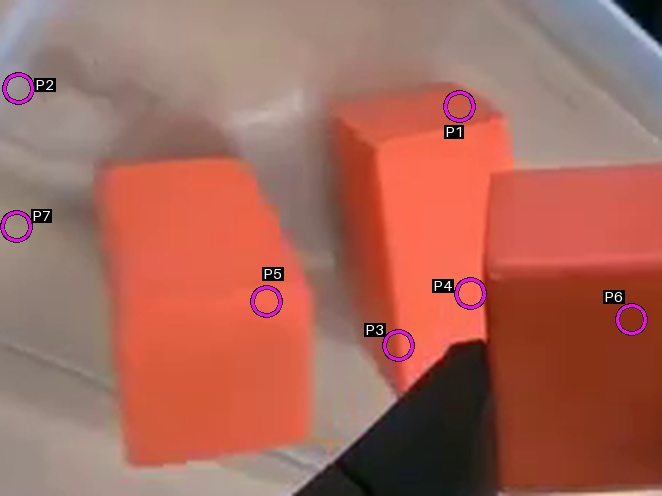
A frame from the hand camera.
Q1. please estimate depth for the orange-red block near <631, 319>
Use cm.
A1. 9 cm

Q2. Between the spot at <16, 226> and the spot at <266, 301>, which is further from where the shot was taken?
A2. The spot at <16, 226>

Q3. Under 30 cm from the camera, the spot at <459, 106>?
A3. Yes

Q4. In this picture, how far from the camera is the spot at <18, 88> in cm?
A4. 20 cm

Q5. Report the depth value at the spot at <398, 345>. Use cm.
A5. 20 cm

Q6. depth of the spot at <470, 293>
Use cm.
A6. 19 cm

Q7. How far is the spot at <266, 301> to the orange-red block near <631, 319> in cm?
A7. 8 cm

